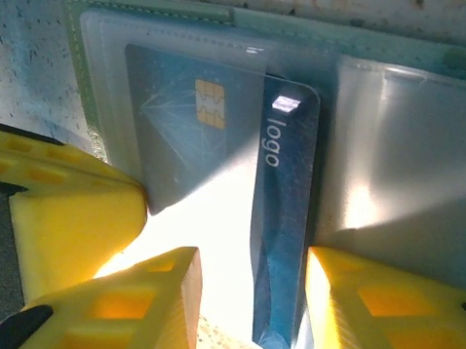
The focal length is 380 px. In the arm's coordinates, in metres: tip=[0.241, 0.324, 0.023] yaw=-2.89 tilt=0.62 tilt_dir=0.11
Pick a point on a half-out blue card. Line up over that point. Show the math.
Half-out blue card: pixel (282, 208)
Going straight down, the gripper lands at: (269, 250)
Error right in the picture ≈ 0.004 m
Error up in the picture ≈ 0.015 m
Picture right, in the arm's axes = (cos(yaw), sin(yaw)) = (cos(-2.89), sin(-2.89)) = (-0.969, -0.249)
Picture up, in the arm's axes = (-sin(yaw), cos(yaw)) = (0.249, -0.969)
Move = error right × picture right + error up × picture up = 0.004 × (-0.969, -0.249) + 0.015 × (0.249, -0.969) = (0.000, -0.016) m
Goal = tip + move = (0.241, 0.324) + (0.000, -0.016) = (0.241, 0.308) m
Distance to move = √(0.000² + (-0.016)²) = 0.016 m
Lined up before moving (within 0.02 m)? 0.016 < 0.02, so yes
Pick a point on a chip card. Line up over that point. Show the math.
Chip card: pixel (189, 130)
Going straight down, the gripper lands at: (269, 250)
Error right in the picture ≈ -0.024 m
Error up in the picture ≈ 0.029 m
Picture right, in the arm's axes = (cos(yaw), sin(yaw)) = (cos(-2.89), sin(-2.89)) = (-0.969, -0.249)
Picture up, in the arm's axes = (-sin(yaw), cos(yaw)) = (0.249, -0.969)
Move = error right × picture right + error up × picture up = -0.024 × (-0.969, -0.249) + 0.029 × (0.249, -0.969) = (0.030, -0.022) m
Goal = tip + move = (0.241, 0.324) + (0.030, -0.022) = (0.271, 0.302) m
Distance to move = √(0.030² + (-0.022)²) = 0.037 m
Lined up before moving (within 0.02 m)? 0.037 ≥ 0.02, so no
